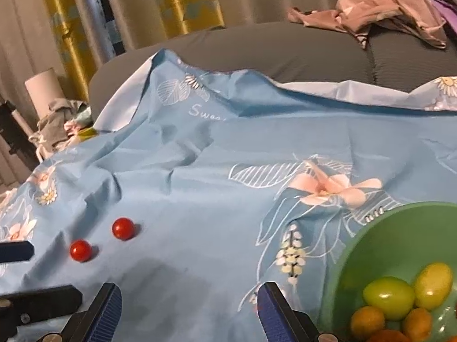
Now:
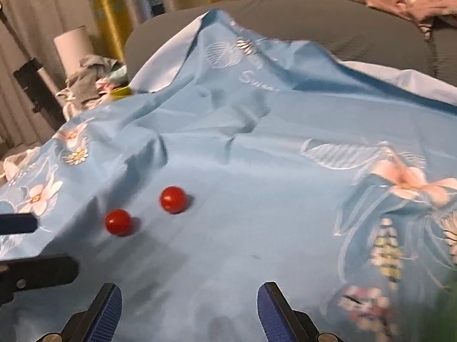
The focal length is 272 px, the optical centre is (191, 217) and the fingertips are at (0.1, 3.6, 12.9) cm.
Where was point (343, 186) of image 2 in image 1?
[266, 202]
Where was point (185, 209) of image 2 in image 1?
[134, 236]
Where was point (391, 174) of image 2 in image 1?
[309, 185]
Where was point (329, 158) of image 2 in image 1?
[254, 179]
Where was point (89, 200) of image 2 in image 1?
[56, 234]
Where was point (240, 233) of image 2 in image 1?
[178, 251]
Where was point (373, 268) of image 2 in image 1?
[276, 267]
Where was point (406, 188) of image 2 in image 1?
[323, 195]
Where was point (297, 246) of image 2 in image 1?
[223, 258]
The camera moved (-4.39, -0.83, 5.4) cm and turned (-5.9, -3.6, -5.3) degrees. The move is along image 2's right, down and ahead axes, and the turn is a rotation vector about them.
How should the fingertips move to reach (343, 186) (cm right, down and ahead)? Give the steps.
Match in image 1: (266, 202)
Lens distortion: too large to triangulate
Depth ~ 23.8 cm
Right of the camera ~ 15.0 cm
Down from the camera ~ -3.1 cm
From the fingertips = (right, down, depth) - fingertips = (15.0, -3.1, 23.8) - (0.1, 3.6, 12.9) = (14.9, -6.7, 10.9) cm
Between the fingers? no
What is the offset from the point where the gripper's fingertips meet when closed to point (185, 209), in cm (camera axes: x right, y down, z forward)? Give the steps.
Match in image 1: (134, 236)
Lens distortion: small
Without the rotation = (134, 236) rotated by (5.9, 3.6, 5.3) degrees = (151, 203)
Shift in x = 151 - 185 = -34 px
Pixels from centre = 151 - 191 = -40 px
Depth = (focal length * move right - pixels from centre * move ahead) / shift = (272 * (-4.39) - (-40) * 5.4) / (-34) = (-1194.08 - (-216)) / (-34) = -978.08 / (-34) = 28.8 cm
Right of the camera = (x - centre x) * depth / focal length = (185 - 191) * 28.8 / 272 = -0.6 cm
Down from the camera = (y - centre y) * depth / focal length = (209 - 217) * 28.8 / 272 = -0.8 cm
From the fingertips = (right, down, depth) - fingertips = (-0.6, -0.8, 28.8) - (0.1, 3.6, 12.9) = (-0.7, -4.4, 15.9) cm
Between the fingers? no
